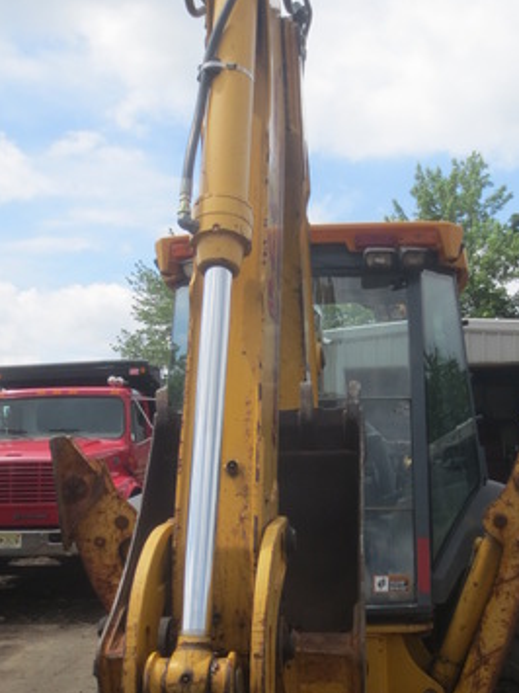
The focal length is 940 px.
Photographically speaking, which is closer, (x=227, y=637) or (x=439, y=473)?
(x=227, y=637)

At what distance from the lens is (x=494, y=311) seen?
30102 millimetres

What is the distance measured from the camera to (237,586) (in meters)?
2.66

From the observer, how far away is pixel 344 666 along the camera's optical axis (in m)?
2.77

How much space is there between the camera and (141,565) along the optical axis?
8.85 ft

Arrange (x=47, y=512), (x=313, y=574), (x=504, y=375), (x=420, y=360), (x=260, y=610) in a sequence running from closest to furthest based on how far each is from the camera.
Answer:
(x=260, y=610) < (x=313, y=574) < (x=420, y=360) < (x=47, y=512) < (x=504, y=375)

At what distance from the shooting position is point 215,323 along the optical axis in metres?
2.88

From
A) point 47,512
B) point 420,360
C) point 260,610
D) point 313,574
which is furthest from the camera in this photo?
point 47,512

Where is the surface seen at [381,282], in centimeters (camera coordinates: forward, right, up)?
(421, 55, 29)

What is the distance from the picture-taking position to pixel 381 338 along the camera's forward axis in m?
4.18

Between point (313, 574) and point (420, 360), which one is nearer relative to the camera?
point (313, 574)

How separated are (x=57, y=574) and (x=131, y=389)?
2.51 metres

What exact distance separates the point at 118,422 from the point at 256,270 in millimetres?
7607

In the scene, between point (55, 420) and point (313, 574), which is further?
point (55, 420)

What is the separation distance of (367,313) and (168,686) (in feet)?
7.36

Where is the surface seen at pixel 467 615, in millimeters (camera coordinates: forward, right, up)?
(3435, 776, -1007)

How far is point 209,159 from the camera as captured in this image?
3.09 m

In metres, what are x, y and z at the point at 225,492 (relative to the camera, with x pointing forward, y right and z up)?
(2.75, -0.10, -0.43)

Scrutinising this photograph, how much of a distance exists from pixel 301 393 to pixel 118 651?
111 centimetres

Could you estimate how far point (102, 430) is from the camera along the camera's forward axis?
34.2 ft

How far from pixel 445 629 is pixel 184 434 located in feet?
4.84

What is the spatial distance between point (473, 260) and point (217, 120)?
28.8m

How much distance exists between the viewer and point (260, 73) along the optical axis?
139 inches
